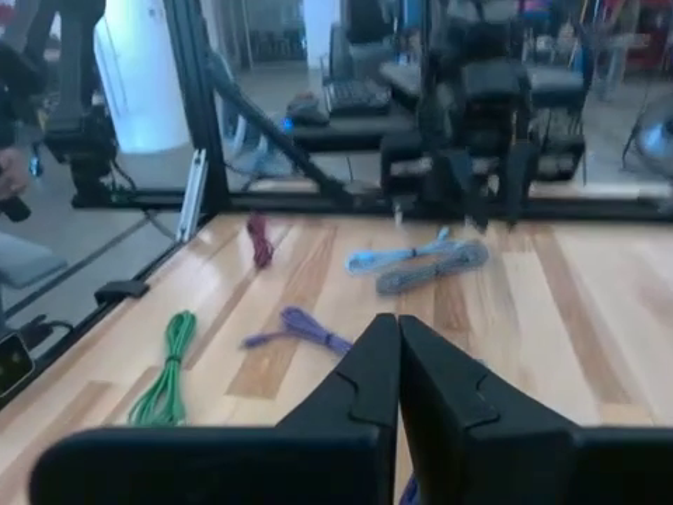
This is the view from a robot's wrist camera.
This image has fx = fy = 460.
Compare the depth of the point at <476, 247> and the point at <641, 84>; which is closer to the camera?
point at <476, 247>
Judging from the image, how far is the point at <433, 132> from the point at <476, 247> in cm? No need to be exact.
21
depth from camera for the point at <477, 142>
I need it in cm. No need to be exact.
41
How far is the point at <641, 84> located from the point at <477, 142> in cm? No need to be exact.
455
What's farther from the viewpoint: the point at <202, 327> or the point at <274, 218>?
point at <274, 218>
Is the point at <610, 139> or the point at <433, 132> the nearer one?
point at <433, 132>
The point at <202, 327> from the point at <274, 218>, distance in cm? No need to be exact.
29
